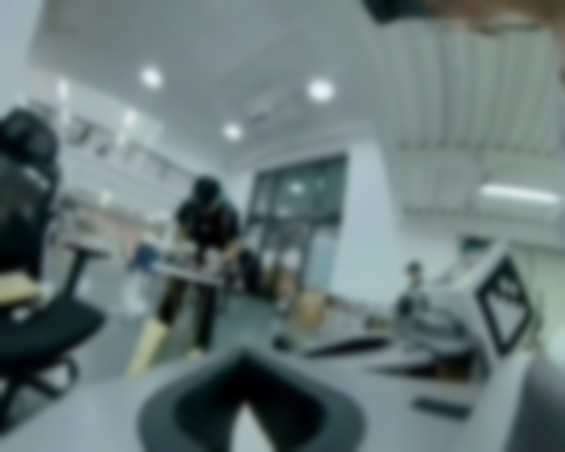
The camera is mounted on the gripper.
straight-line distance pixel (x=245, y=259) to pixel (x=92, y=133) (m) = 5.22
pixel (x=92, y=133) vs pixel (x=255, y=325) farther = pixel (x=92, y=133)
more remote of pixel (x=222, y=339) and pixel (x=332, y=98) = pixel (x=332, y=98)
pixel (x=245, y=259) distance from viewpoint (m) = 4.79
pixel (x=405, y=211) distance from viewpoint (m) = 3.29
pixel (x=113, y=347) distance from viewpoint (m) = 0.71
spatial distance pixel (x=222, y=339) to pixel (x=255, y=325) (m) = 0.85
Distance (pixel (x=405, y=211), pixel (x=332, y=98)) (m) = 2.75
